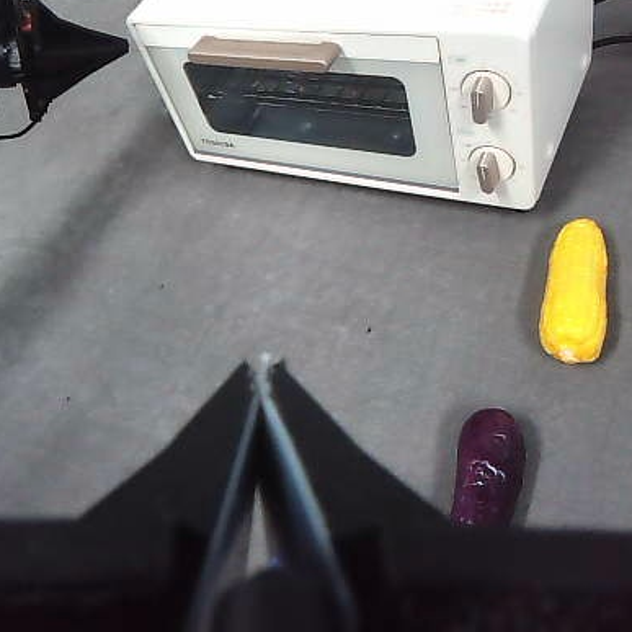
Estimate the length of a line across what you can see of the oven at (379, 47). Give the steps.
Actual size ~ 41.4 cm
Edge pixels: (136, 47), (590, 47)
Size in pixels = 590 - 136 = 454 px
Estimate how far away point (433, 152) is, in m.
0.622
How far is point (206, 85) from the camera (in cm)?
69.4
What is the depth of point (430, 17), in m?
0.537
